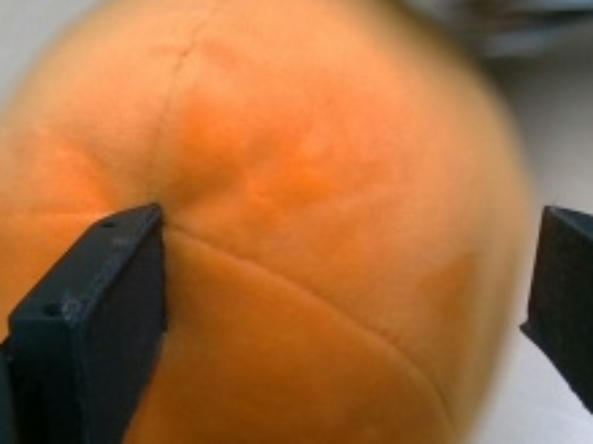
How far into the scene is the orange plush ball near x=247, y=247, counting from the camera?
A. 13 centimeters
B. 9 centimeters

B. 9 centimeters

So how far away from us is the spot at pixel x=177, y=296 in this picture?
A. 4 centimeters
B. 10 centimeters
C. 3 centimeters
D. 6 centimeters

B. 10 centimeters

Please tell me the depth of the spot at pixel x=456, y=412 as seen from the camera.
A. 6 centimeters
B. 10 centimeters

B. 10 centimeters

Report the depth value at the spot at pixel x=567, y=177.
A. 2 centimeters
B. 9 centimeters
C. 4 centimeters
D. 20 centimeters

D. 20 centimeters

